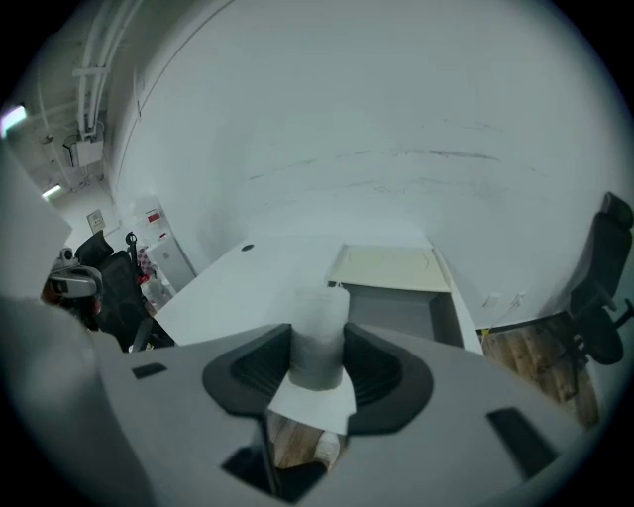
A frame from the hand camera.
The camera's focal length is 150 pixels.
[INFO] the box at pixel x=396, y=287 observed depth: 24 centimeters
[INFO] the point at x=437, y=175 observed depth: 38 centimeters
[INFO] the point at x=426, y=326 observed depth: 22 centimeters
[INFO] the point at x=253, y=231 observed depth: 73 centimeters
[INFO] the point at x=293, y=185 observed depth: 55 centimeters
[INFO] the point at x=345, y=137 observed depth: 41 centimeters
